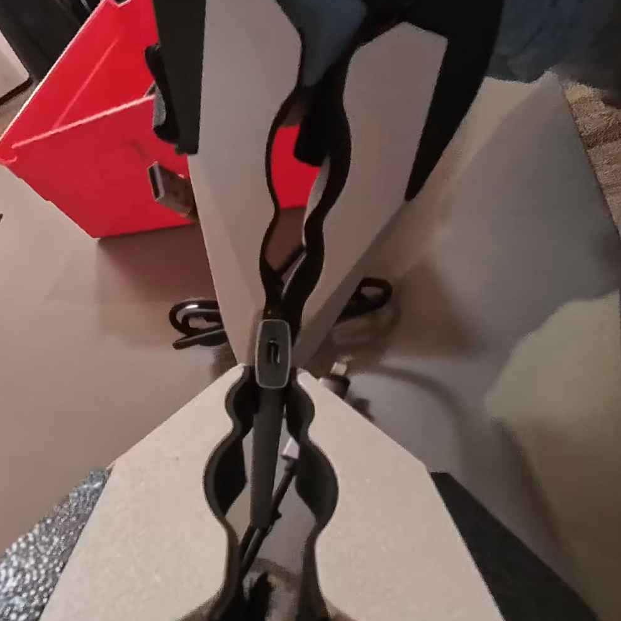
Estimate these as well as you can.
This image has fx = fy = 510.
**Question:** which one closer to camera, point (343, 548) or point (367, 369)? Answer in a sentence.
**Answer:** Pretty sure it's point (343, 548).

**Question:** Depth of point (601, 415) minus depth of point (366, 167)? Tell me briefly.
**Answer:** Looks like 51 mm.

**Question:** how far away is point (425, 245) from the camera in this shot
Tell me briefly.
**Answer:** 306 mm from the camera.

